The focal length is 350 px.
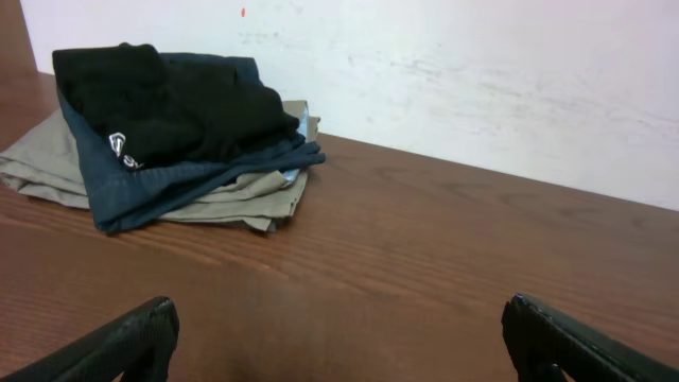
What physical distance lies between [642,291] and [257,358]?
1.492 ft

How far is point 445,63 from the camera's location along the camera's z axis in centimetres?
53.1

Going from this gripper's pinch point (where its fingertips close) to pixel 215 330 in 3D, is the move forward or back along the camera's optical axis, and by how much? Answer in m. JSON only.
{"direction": "forward", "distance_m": 0.164}

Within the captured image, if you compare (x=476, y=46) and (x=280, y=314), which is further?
(x=476, y=46)

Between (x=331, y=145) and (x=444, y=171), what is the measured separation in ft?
0.633

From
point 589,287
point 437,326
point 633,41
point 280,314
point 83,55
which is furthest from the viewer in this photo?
point 633,41

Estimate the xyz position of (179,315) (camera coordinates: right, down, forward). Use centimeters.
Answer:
(-12.5, 9.5, 26.4)

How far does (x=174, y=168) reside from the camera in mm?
327

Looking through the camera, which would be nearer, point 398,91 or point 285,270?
point 285,270

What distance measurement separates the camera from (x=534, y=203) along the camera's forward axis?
0.549 metres

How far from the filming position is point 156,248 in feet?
1.032

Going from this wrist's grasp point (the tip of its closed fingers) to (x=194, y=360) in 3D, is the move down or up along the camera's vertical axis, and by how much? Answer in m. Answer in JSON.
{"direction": "down", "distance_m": 0.083}

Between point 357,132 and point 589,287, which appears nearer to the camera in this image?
point 589,287

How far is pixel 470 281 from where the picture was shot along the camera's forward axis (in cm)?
36.3

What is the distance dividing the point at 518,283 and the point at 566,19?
0.389 m

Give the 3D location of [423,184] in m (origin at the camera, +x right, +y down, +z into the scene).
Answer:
(0.125, -0.012, 0.528)

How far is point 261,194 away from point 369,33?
0.312 metres

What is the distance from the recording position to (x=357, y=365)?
259 mm

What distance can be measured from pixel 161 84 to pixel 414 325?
1.186 feet

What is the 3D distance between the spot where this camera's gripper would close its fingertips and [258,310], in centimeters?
20.9

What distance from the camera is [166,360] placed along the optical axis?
0.296 ft

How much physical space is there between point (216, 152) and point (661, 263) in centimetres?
60.0

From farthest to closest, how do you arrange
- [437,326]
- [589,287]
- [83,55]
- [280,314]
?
[589,287], [83,55], [437,326], [280,314]

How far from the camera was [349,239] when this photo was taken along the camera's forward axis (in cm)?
38.2

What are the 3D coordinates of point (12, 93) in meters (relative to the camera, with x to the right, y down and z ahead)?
(-0.489, -0.145, 0.505)

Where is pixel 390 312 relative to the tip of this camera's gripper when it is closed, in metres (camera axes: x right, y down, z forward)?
(0.044, 0.074, 0.212)

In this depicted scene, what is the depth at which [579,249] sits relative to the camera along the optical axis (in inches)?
18.14
